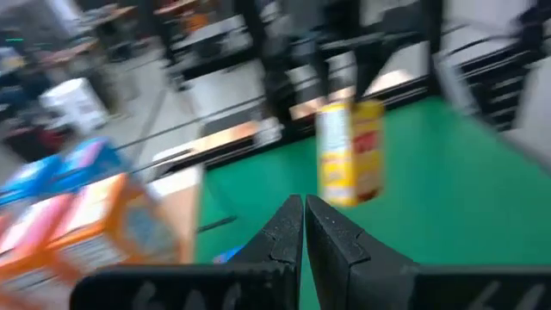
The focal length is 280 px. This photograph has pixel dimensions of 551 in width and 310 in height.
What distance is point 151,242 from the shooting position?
0.275 meters

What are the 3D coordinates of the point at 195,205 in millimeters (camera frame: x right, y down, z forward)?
(-117, 67, 391)

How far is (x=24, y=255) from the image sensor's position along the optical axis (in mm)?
217

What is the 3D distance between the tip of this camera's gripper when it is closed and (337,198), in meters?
0.243

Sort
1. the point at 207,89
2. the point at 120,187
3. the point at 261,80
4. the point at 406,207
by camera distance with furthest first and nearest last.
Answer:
the point at 207,89, the point at 261,80, the point at 406,207, the point at 120,187

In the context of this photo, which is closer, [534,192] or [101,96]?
[534,192]

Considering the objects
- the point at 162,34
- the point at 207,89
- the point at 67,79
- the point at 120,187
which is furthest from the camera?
the point at 67,79

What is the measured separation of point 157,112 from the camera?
11.491 ft

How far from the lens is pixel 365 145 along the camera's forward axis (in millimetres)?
342

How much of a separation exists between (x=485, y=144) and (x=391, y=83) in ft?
1.025

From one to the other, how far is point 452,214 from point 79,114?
423.3cm

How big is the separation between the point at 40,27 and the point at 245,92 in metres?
3.226

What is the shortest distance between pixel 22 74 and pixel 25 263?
4485mm

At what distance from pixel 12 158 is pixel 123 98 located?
1546 mm

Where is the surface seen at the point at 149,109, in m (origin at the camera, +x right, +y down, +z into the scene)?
(-1.702, -0.636, 3.675)

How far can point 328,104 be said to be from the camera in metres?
0.347

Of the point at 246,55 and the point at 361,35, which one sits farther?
the point at 246,55

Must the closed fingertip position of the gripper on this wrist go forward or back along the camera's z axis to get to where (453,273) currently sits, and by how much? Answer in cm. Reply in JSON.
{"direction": "back", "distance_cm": 7.4}

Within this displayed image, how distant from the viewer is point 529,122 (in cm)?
77.8

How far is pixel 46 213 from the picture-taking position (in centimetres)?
25.1

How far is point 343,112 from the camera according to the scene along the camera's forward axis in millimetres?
320

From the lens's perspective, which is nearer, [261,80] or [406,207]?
[406,207]

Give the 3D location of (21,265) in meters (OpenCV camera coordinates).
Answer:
(-0.204, 0.086, 0.220)

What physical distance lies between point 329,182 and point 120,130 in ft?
11.971

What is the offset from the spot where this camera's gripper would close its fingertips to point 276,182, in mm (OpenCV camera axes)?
(-13, 33, 493)

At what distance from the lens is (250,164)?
2.231ft

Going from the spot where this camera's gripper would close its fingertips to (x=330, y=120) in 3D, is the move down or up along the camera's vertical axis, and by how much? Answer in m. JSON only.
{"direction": "up", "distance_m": 0.063}
